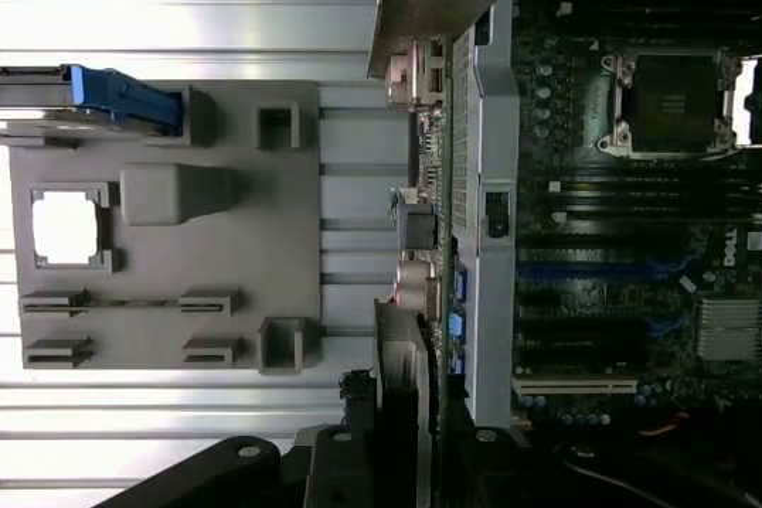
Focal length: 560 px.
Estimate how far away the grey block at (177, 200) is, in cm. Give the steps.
Real span ≈ 2.8 cm
Opposite edges: (177, 164), (177, 224)
Span in pixels = 224 - 164 = 60 px
Distance from the camera = focal length · real span / span in pixels = 560 · 2.8 / 60 = 26.1 cm
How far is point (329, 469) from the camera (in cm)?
9.5
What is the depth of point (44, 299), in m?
0.381
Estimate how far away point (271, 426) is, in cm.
42.3
